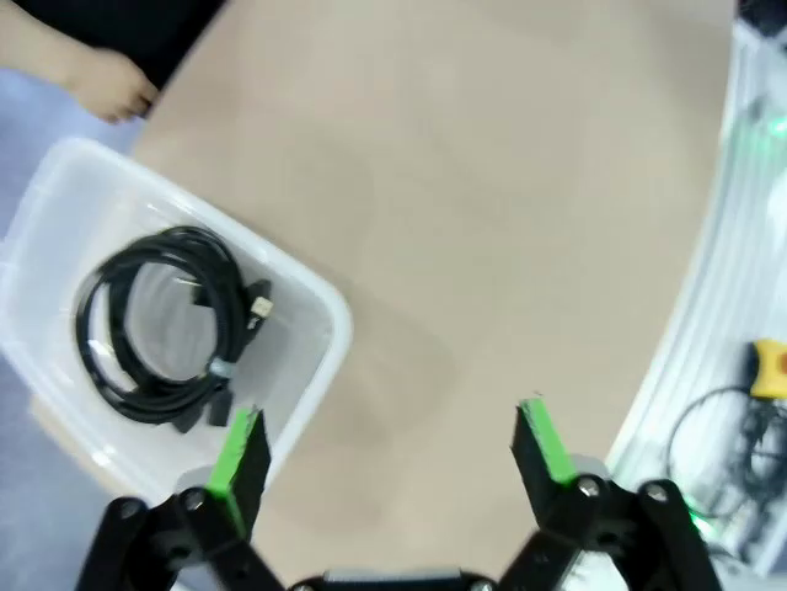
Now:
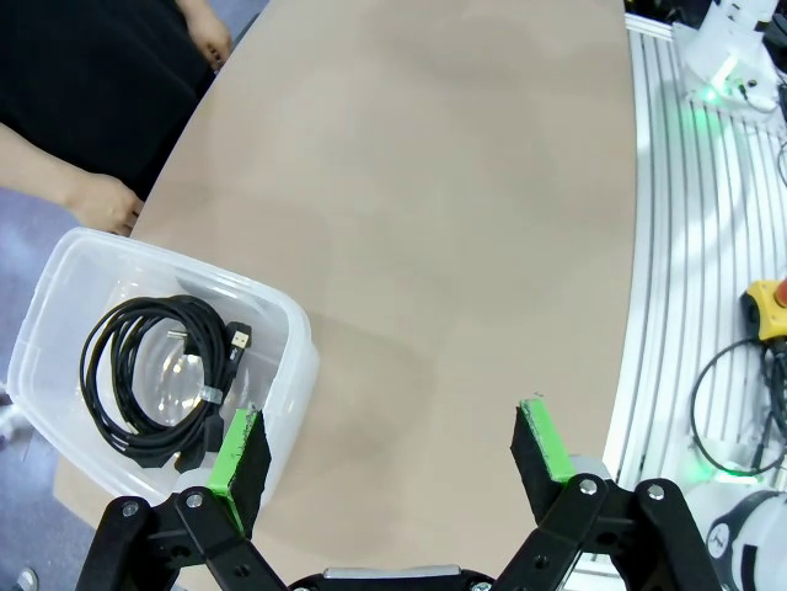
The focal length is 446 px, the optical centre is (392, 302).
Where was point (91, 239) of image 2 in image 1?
[91, 151]
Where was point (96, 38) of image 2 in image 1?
out of view
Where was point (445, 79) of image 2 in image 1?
[538, 37]
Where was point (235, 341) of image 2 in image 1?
[256, 309]
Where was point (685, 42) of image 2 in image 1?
[773, 68]
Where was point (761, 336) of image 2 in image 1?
[753, 391]
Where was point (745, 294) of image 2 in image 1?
[752, 344]
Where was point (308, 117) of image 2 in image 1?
[371, 36]
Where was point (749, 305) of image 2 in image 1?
[751, 357]
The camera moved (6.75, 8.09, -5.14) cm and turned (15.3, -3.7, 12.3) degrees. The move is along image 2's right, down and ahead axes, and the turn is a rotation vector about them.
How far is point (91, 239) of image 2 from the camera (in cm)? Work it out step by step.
Same point in image 1: (91, 151)
Lens distortion: too large to triangulate
Depth by eye ≈ 39.1 cm
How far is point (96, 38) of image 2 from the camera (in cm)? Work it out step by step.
Same point in image 1: out of view, so can't triangulate
Depth by eye ≈ 45.1 cm
